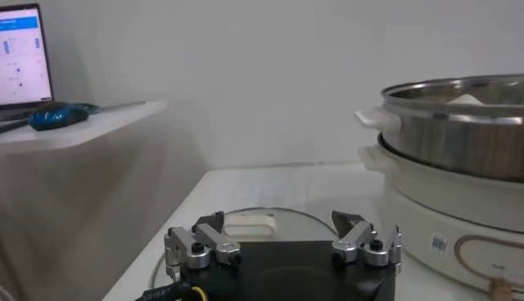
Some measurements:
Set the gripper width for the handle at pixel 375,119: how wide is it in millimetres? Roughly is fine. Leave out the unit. 54
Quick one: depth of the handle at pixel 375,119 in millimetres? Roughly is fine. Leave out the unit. 356
